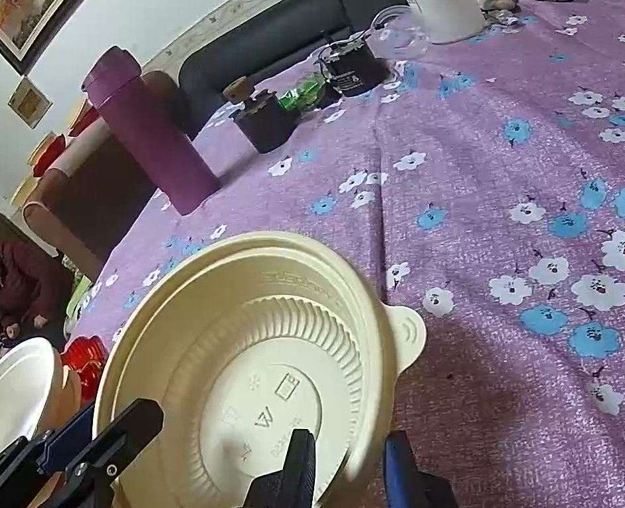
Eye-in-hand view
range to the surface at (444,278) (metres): 0.207
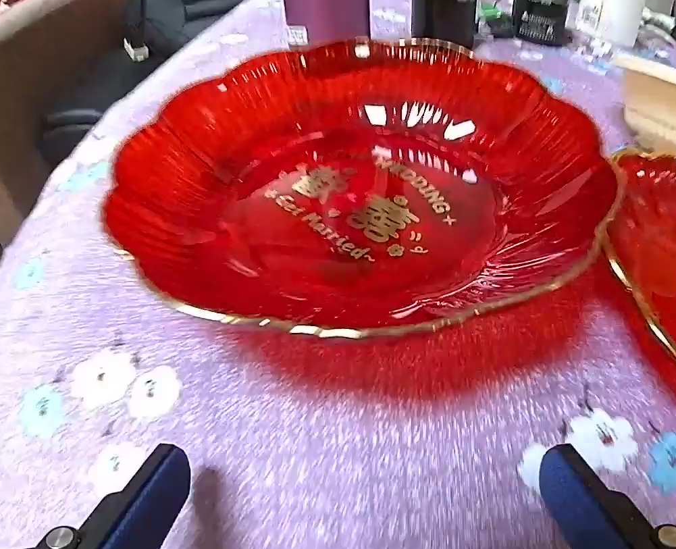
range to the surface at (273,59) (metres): 0.204
